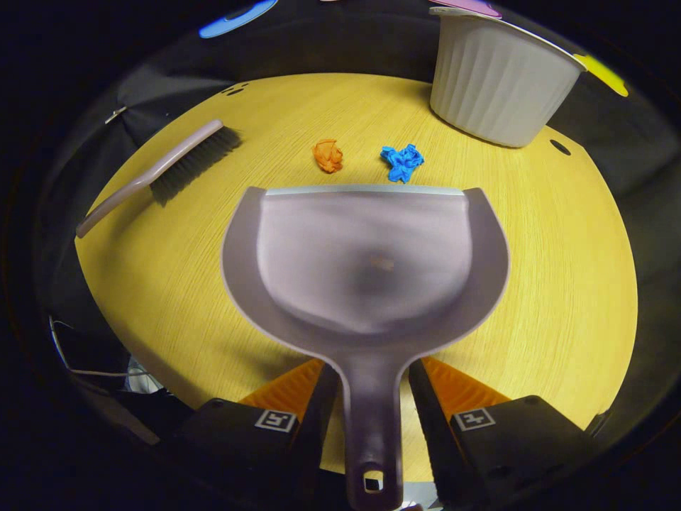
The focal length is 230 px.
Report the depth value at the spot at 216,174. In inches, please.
about 9.4 in
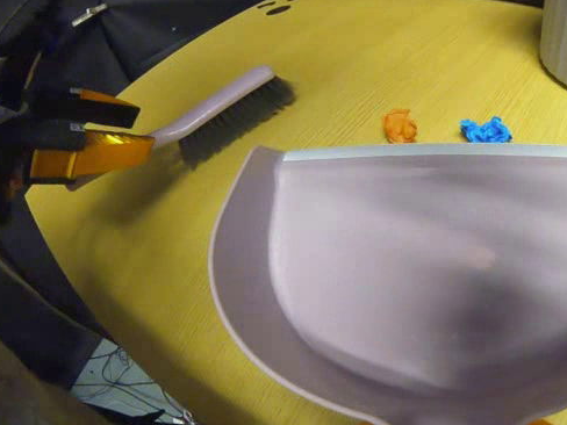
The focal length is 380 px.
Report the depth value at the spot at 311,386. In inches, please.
about 4.8 in
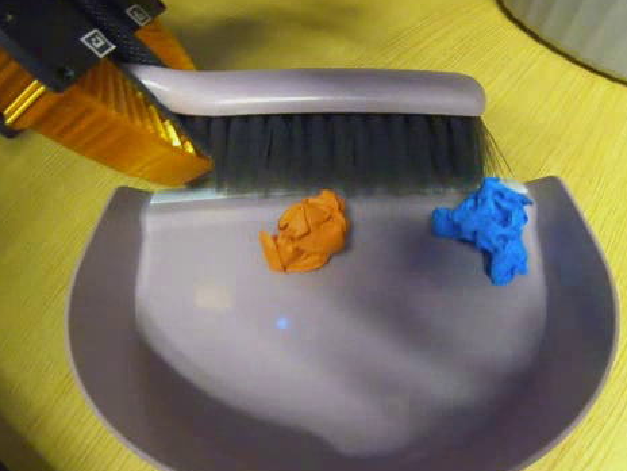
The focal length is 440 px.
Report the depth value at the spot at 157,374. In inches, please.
about 6.1 in
